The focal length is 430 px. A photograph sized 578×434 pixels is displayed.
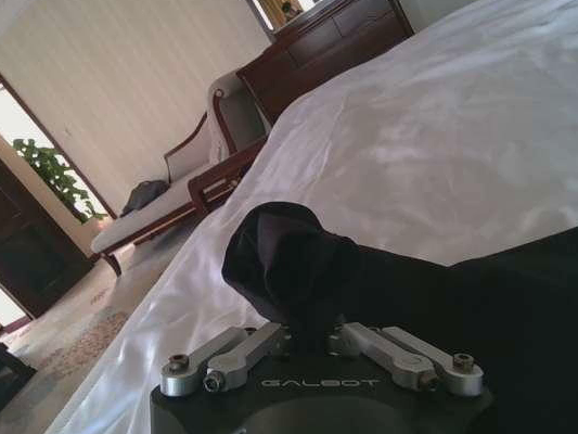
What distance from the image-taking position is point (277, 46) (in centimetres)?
289.3

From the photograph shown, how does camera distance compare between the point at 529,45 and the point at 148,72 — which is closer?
the point at 529,45

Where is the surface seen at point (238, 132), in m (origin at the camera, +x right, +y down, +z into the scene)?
(-0.366, -0.604, 3.060)

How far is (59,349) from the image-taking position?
2841 mm

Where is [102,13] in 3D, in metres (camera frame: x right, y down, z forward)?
(-1.525, -1.665, 3.449)

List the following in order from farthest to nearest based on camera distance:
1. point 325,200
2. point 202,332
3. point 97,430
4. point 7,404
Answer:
point 7,404
point 325,200
point 202,332
point 97,430

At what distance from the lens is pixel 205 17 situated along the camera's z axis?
3330mm

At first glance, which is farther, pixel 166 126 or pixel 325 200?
pixel 166 126

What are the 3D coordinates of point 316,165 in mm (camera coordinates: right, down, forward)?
(46, -86, 715)

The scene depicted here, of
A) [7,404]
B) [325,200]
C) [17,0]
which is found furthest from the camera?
[17,0]

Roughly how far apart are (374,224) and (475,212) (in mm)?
100

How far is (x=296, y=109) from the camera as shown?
56.37 inches

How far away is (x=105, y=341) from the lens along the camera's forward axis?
8.188 ft

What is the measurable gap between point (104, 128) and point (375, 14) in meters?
2.602

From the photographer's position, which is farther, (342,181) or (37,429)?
(37,429)

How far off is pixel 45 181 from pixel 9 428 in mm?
3516

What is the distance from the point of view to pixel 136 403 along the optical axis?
387 millimetres

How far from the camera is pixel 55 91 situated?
12.542 feet

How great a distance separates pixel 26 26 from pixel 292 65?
244.0cm

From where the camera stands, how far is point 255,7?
3.172m

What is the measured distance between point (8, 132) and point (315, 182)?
17.670 feet

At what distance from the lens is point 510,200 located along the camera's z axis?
0.363 meters

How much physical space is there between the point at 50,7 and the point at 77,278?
265.8 centimetres
